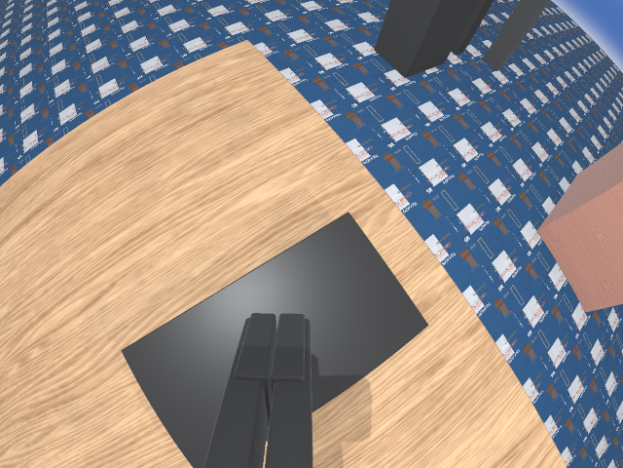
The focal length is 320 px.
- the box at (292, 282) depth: 21.8 cm
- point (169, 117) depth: 29.0 cm
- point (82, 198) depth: 25.3 cm
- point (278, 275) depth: 21.8 cm
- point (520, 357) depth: 98.3 cm
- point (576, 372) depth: 97.5 cm
